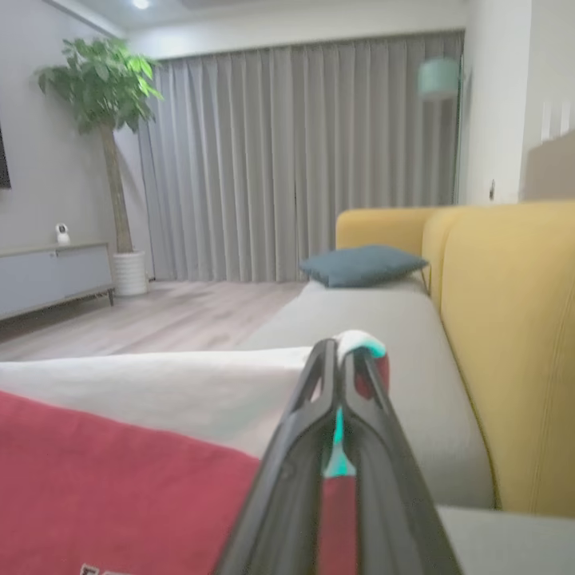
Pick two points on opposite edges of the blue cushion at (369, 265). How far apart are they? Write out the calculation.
Actual size ≈ 50.4 cm
Endpoints: (308, 275), (419, 257)
Apparent size = √((419 − 308)² + (275 − 257)²) = 112 px
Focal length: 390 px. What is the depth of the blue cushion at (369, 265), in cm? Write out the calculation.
Depth = focal length × actual size / apparent size = 390 × 50.4 / 112 = 175.5 cm
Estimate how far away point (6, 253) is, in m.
2.145
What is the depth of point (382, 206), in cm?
360.7
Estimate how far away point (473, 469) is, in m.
0.575
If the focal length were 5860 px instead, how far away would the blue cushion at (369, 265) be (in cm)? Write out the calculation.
Depth = focal length × actual size / apparent size = 5860 × 50.4 / 112 = 2637.0 cm
